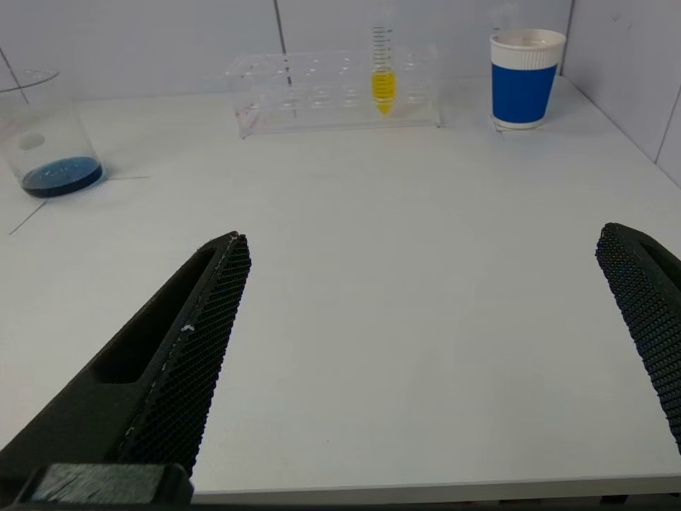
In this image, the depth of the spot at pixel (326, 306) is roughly 311 millimetres.
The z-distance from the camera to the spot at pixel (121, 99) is 721 millimetres.
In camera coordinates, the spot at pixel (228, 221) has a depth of 411 millimetres.
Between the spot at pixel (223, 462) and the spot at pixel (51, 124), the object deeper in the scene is the spot at pixel (51, 124).
